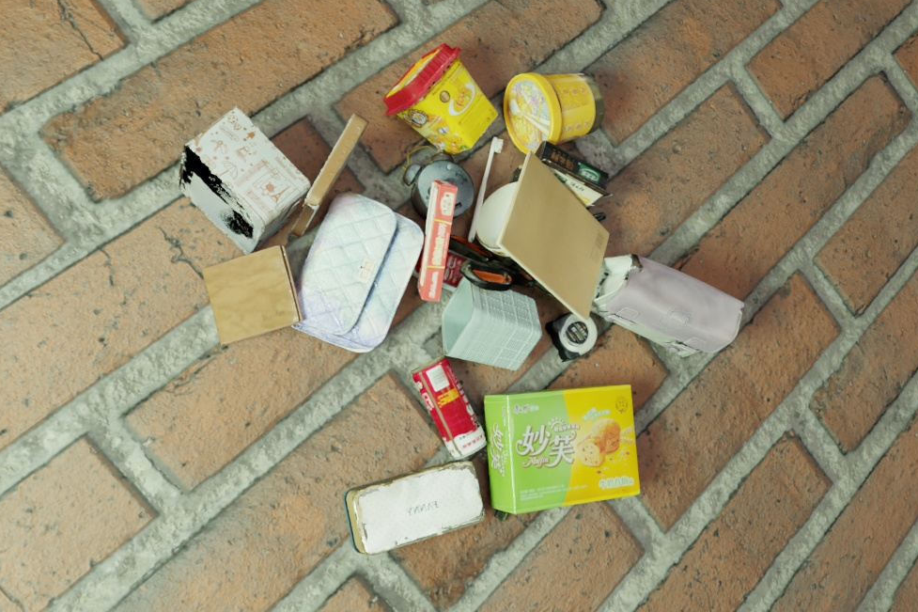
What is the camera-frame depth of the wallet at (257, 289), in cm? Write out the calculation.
Edges: (211, 306), (294, 282)
True size across the line of sight ~ 10.7 cm
Size in the image = sqrt((294 - 211)**2 + (306 - 282)**2) = 86 px
Focal length ~ 860 px
Distance from the camera = focal length * true size / size in the image = 860 * 10.7 / 86 = 107.0 cm
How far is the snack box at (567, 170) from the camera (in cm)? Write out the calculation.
Edges: (546, 141), (603, 198)
True size across the line of sight ~ 11.6 cm
Size in the image = sqrt((603 - 546)**2 + (198 - 141)**2) = 81 px
Distance from the camera = focal length * true size / size in the image = 860 * 11.6 / 81 = 123.2 cm
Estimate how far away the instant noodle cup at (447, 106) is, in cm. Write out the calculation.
Edges: (409, 69), (482, 135)
True size across the line of sight ~ 13.9 cm
Size in the image = sqrt((482 - 409)**2 + (135 - 69)**2) = 98 px
Distance from the camera = focal length * true size / size in the image = 860 * 13.9 / 98 = 122.0 cm
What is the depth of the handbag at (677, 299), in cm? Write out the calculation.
Edges: (600, 275), (735, 338)
True size across the line of sight ~ 21.9 cm
Size in the image = sqrt((735 - 600)**2 + (338 - 275)**2) = 149 px
Distance from the camera = focal length * true size / size in the image = 860 * 21.9 / 149 = 126.4 cm
